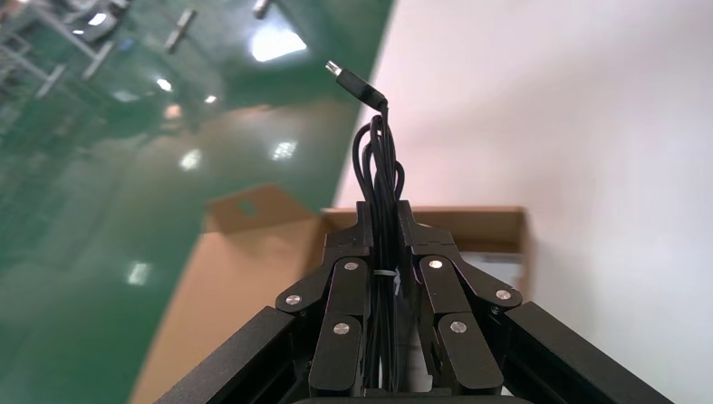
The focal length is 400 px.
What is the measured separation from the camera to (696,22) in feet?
1.078

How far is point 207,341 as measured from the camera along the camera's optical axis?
0.383m

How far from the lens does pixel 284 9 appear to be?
2.420 metres

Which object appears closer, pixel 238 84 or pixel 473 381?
pixel 473 381

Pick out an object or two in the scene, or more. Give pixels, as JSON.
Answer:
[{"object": "cable", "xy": [376, 166]}]

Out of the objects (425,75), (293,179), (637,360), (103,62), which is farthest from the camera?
(103,62)

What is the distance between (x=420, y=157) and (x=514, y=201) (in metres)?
0.110

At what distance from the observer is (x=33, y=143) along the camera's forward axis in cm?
351.3

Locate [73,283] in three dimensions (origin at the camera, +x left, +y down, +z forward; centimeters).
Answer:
(144.2, 41.4, 199.3)

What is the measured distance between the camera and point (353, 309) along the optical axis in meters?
0.101

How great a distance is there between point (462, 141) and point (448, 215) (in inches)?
4.70

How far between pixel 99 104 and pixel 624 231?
12.468ft

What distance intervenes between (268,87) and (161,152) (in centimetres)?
75.6

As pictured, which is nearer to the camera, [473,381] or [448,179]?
[473,381]

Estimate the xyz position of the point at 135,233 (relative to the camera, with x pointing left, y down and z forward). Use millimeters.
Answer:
(1097, 155, 1949)

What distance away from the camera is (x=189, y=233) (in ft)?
5.674

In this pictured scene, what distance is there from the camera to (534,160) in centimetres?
33.7

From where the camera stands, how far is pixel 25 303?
2.119 meters
